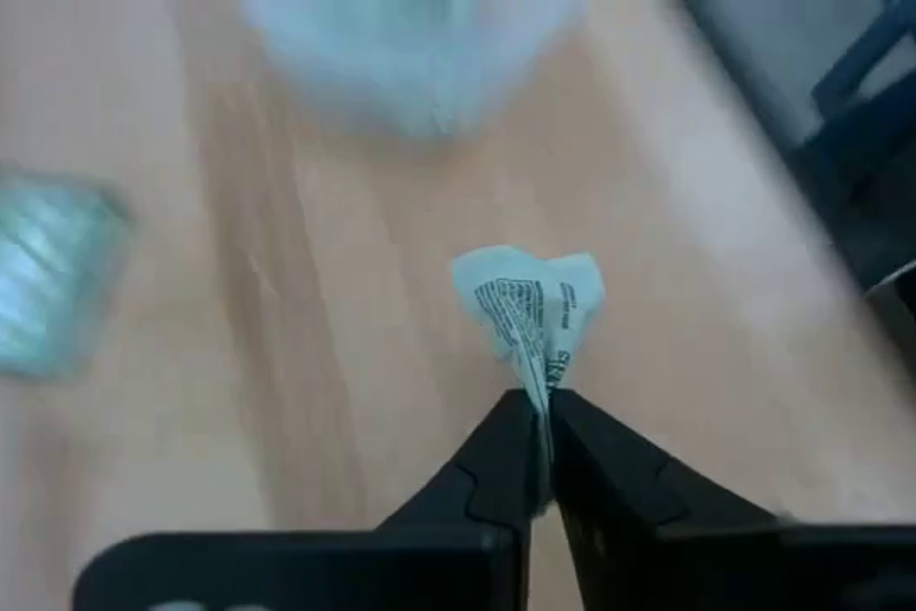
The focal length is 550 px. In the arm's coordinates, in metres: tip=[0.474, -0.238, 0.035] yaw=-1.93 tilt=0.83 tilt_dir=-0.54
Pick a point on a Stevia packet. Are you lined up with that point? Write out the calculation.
Stevia packet: at (530, 306)
Where the gripper would land if lowered vertically: (535, 406)
Error right in the image ~ -0.002 m
Error up in the image ~ 0.020 m
Image right, in the arm's axes = (cos(yaw), sin(yaw)) = (cos(-1.93), sin(-1.93)) = (-0.352, -0.936)
Image up, in the arm's axes = (-sin(yaw), cos(yaw)) = (0.936, -0.352)
Move = error right * image right + error up * image up = -0.002 * (-0.352, -0.936) + 0.020 * (0.936, -0.352) = (0.019, -0.005) m
New position = tip + move = (0.474, -0.238) + (0.019, -0.005) = (0.493, -0.243) m
Distance to move = sqrt(0.019**2 + (-0.005)**2) = 0.01965 m
Lined up (within 0.02 m)? 0.01965 < 0.02, so yes
